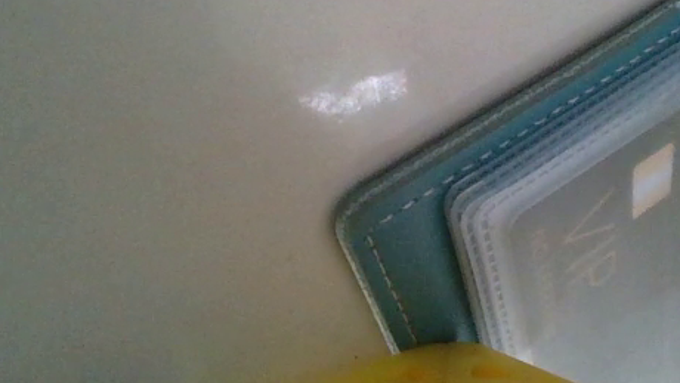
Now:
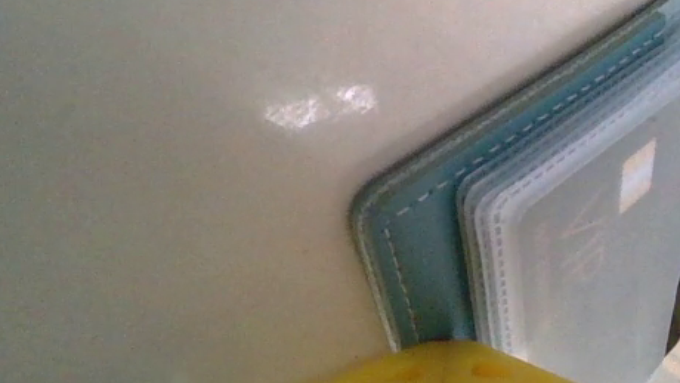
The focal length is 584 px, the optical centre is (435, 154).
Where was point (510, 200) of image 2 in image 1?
[498, 207]
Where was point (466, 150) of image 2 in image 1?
[458, 155]
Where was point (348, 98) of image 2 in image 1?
[327, 107]
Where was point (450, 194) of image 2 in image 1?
[437, 202]
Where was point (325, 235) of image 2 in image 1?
[313, 241]
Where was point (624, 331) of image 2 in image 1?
[647, 334]
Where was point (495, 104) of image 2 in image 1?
[493, 106]
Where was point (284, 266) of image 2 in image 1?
[271, 271]
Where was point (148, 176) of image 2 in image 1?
[123, 189]
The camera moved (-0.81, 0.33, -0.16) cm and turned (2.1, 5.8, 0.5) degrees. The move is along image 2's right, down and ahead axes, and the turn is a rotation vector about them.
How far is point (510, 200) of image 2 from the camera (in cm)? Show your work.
Match in image 1: (498, 207)
Lens distortion: small
Corrected for the turn = (498, 207) rotated by (-2.1, -5.8, -0.5) degrees = (439, 228)
Disparity in x = 439 - 510 = -71 px
Pixels from centre = 439 - 435 = 4 px
Depth = (focal length · move right - pixels from centre · move ahead) / disparity = (584 · (-0.81) - 4 · (-0.16)) / (-71) = (-473.04 - (-0.64)) / (-71) = -472.4 / (-71) = 6.7 cm
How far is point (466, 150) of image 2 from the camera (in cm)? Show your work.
Match in image 1: (458, 155)
Lens distortion: small
Corrected for the turn = (458, 155) rotated by (-2.1, -5.8, -0.5) degrees = (399, 177)
Disparity in x = 399 - 466 = -67 px
Pixels from centre = 399 - 435 = -36 px
Depth = (focal length · move right - pixels from centre · move ahead) / disparity = (584 · (-0.81) - (-36) · (-0.16)) / (-67) = (-473.04 - 5.76) / (-67) = -478.8 / (-67) = 7.1 cm
